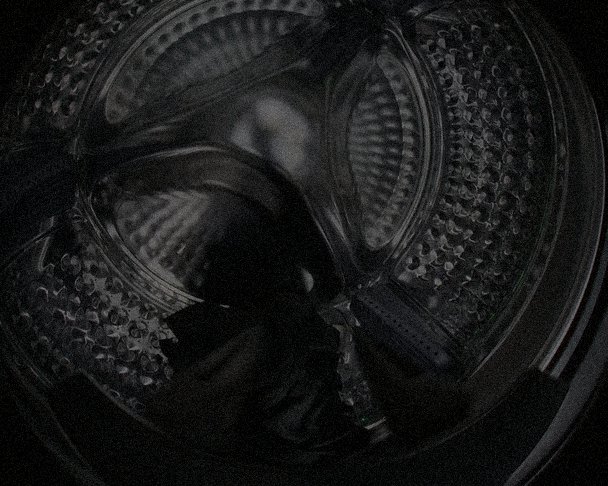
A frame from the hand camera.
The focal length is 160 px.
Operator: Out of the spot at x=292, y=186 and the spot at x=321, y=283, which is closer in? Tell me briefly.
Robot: the spot at x=292, y=186
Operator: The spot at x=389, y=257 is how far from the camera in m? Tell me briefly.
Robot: Somewhere near 0.257 m.
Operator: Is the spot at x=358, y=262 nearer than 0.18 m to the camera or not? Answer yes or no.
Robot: no
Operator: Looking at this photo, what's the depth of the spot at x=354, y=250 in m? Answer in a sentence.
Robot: Its depth is about 0.227 m.
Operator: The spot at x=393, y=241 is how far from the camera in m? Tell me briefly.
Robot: Looks like 0.252 m.
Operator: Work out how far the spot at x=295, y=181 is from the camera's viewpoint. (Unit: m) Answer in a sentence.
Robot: Its depth is about 0.156 m.
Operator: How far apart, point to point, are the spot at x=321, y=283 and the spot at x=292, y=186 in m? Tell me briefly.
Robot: Around 0.143 m, point to point.
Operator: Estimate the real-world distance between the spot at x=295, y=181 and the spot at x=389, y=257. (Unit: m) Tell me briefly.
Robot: roughly 0.203 m
